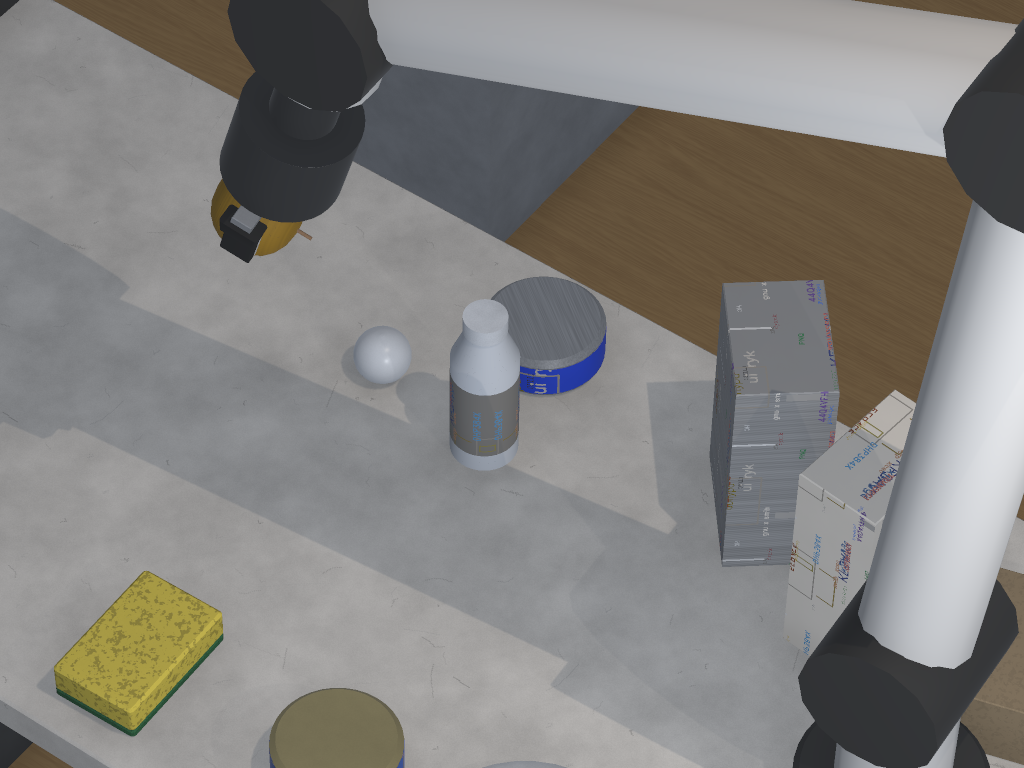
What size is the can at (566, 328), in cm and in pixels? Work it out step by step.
Actual span ≈ 6.5 cm
Opposite edges: (516, 344), (604, 316)
Span in the image = √((604 - 516)² + (344 - 316)²) = 92 px
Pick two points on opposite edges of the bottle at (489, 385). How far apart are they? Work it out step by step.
Actual span ≈ 4.6 cm
Opposite edges: (450, 385), (519, 385)
Span in the image = 519 - 450 = 69 px
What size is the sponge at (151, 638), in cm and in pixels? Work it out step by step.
Actual span ≈ 10.2 cm
Opposite edges: (86, 710), (191, 595)
Span in the image = √((191 - 86)² + (710 - 595)²) = 156 px
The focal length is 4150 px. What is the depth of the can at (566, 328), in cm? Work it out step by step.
Distance from the camera = focal length · actual span / span in the image = 4150 · 6.5 / 92 = 293.2 cm
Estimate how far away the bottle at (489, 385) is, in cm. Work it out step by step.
Distance from the camera = focal length · actual span / span in the image = 4150 · 4.6 / 69 = 276.7 cm
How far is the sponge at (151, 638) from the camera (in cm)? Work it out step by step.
Distance from the camera = focal length · actual span / span in the image = 4150 · 10.2 / 156 = 271.3 cm
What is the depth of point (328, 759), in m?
2.594
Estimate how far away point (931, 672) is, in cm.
244.7
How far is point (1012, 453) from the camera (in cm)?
228.9
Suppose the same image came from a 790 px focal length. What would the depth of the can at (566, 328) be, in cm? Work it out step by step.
Distance from the camera = focal length · actual span / span in the image = 790 · 6.5 / 92 = 55.8 cm
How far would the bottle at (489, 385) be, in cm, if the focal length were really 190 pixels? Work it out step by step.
Distance from the camera = focal length · actual span / span in the image = 190 · 4.6 / 69 = 12.7 cm
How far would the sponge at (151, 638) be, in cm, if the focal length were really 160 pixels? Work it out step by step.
Distance from the camera = focal length · actual span / span in the image = 160 · 10.2 / 156 = 10.5 cm
